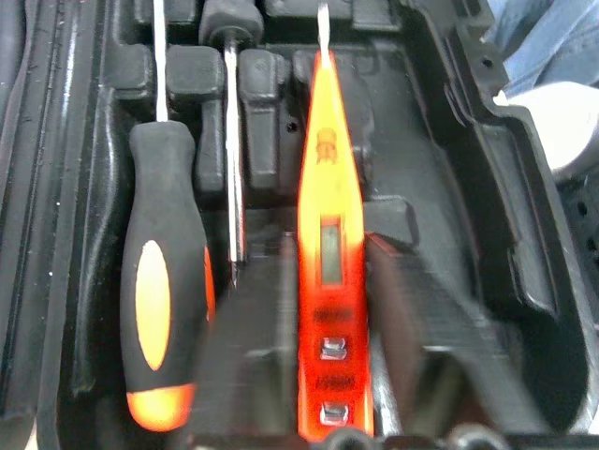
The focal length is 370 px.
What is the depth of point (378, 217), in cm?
12.9
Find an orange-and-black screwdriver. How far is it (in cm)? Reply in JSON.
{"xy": [167, 290], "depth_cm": 9.3}
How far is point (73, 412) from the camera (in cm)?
8.3
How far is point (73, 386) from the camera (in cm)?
8.5
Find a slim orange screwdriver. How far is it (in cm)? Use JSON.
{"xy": [333, 370], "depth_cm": 8.7}
